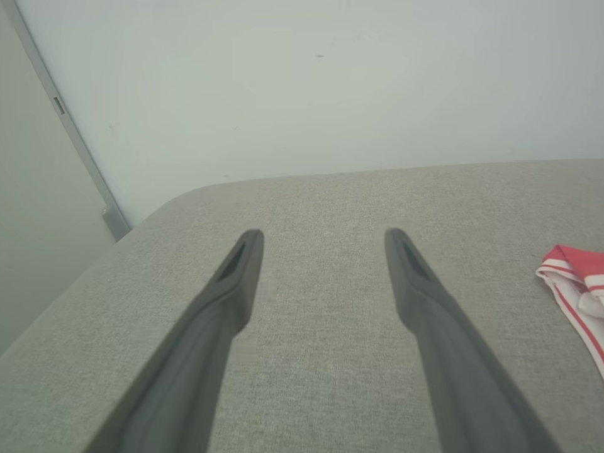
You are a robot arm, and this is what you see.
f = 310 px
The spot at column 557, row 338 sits 188 millimeters from the camera.
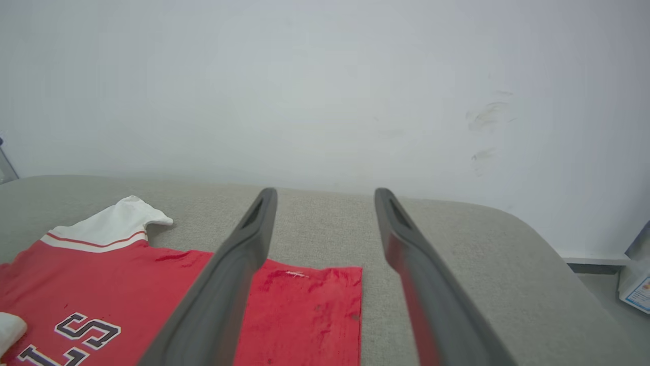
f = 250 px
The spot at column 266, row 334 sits 229 millimeters from the camera.
